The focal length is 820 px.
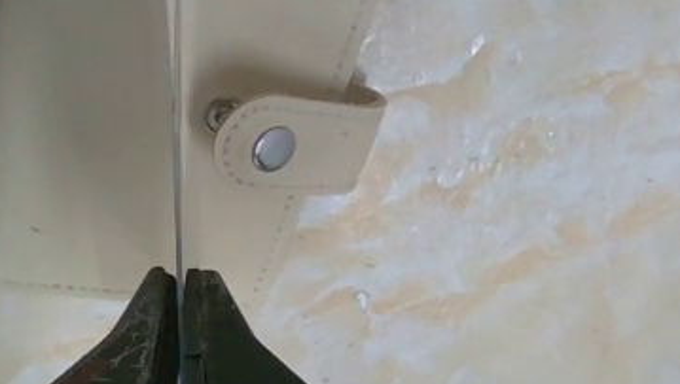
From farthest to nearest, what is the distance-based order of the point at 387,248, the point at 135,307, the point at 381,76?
the point at 387,248 > the point at 381,76 > the point at 135,307

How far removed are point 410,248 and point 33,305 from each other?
9.8 centimetres

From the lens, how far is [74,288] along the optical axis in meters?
0.181

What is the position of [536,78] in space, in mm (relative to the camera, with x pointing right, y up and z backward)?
(46, 27, -204)

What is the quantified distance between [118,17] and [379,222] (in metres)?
0.087

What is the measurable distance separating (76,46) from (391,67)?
0.074 meters

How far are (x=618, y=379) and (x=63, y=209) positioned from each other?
17.1 cm

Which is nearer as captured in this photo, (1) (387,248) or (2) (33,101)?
(2) (33,101)

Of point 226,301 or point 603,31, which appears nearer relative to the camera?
point 226,301

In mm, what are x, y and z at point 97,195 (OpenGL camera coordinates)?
(-53, -1, -172)

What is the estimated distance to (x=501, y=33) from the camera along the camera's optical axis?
0.197m

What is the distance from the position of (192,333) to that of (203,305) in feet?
0.039

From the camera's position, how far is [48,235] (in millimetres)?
172

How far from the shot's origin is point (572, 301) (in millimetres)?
239

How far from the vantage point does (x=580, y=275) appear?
235 mm

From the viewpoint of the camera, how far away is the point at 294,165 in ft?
0.581

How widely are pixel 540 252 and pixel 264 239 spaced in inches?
3.12

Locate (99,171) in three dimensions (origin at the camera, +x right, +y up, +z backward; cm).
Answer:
(-5.2, 0.4, -17.0)

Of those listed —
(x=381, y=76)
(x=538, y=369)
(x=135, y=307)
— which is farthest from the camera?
(x=538, y=369)

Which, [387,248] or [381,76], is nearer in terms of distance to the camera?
[381,76]

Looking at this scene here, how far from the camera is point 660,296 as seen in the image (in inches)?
9.63

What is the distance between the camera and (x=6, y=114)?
0.531 feet

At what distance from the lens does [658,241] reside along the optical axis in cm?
23.6
